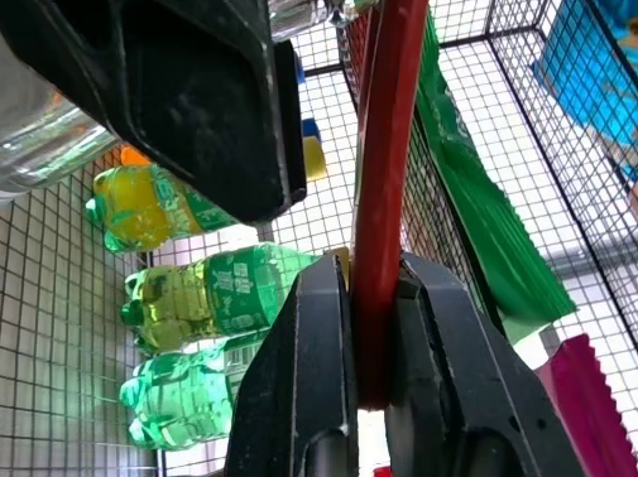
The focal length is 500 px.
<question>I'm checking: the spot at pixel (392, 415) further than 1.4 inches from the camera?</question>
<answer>Yes.</answer>
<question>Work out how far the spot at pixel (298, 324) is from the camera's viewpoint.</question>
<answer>~2.9 inches.</answer>
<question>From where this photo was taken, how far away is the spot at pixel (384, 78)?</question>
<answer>~2.8 inches.</answer>
